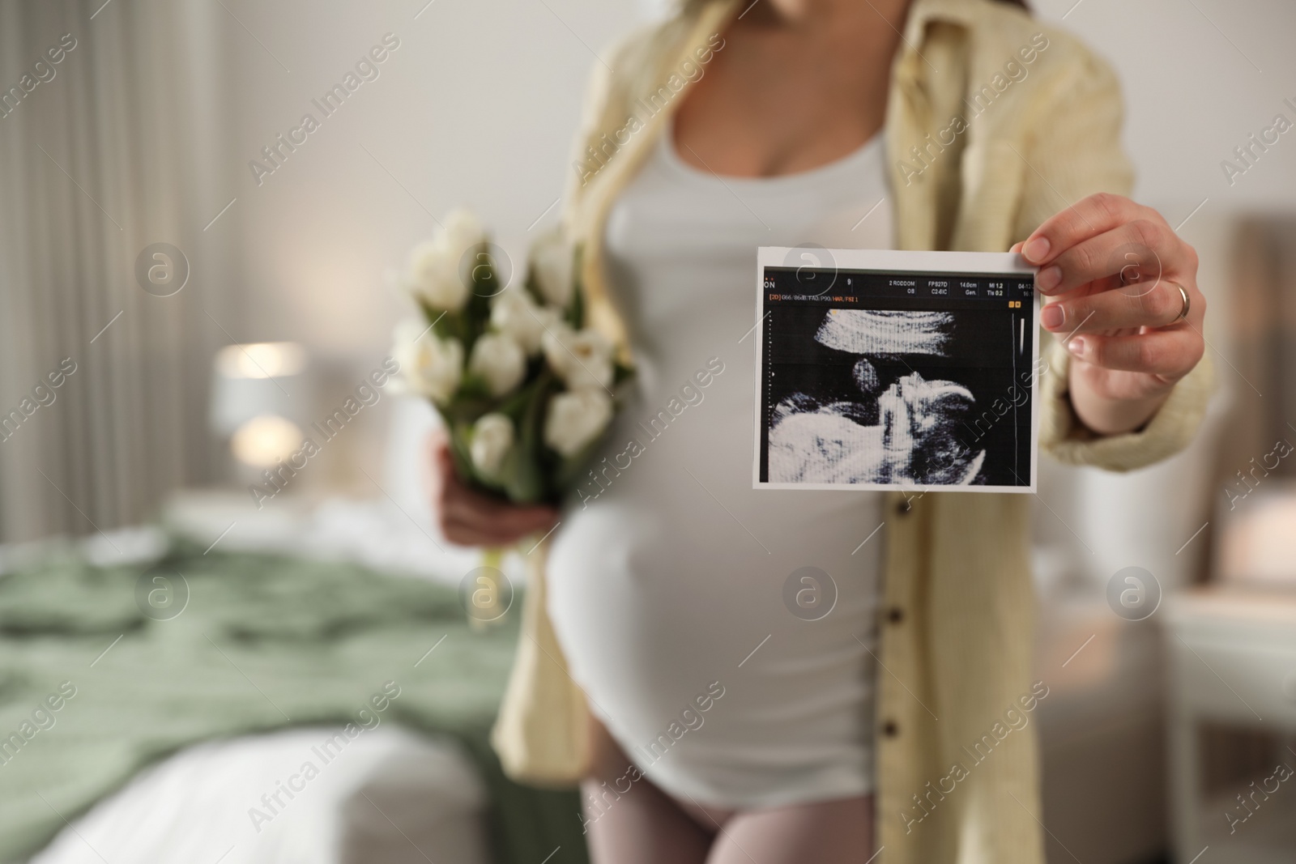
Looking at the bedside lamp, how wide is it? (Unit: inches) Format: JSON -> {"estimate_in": 9.3}
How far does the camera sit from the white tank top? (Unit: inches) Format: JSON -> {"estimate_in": 38.5}
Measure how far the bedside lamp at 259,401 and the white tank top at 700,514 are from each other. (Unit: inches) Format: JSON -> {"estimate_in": 97.4}
